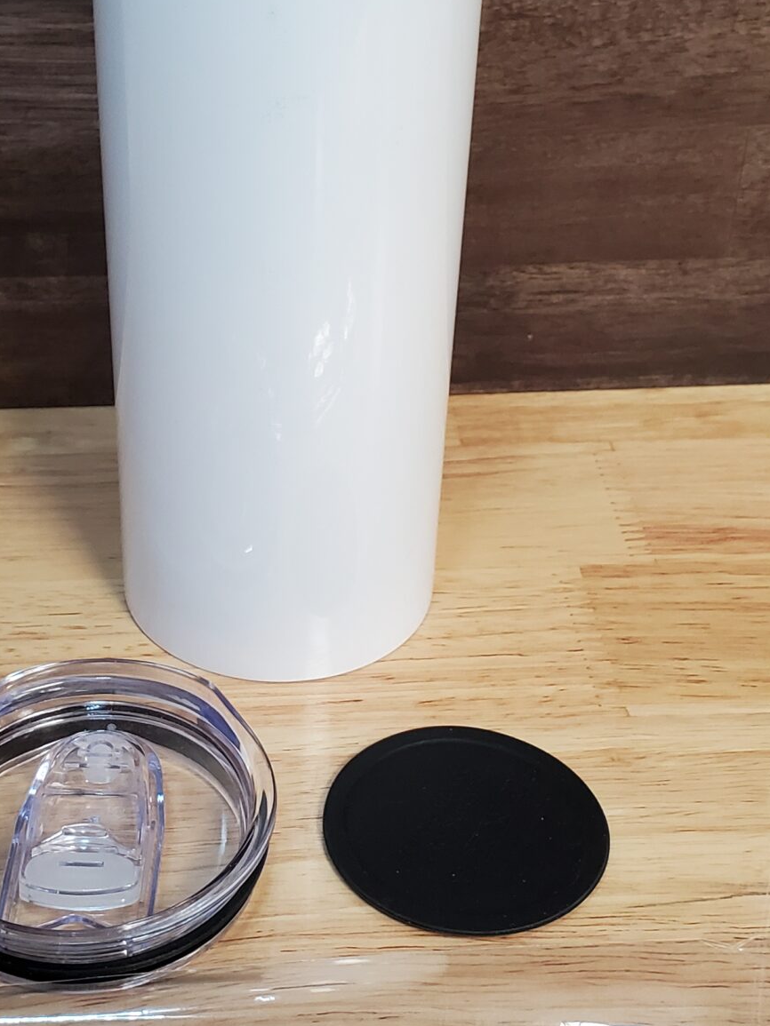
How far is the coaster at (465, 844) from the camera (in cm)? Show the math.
Opposite edges: (323, 830), (610, 832)
Actual size ≈ 5.9 cm
Apparent size = √((610 - 323)² + (832 - 830)²) = 287 px
Focal length ≈ 1710 px
Depth = focal length · actual size / apparent size = 1710 · 5.9 / 287 = 35.2 cm
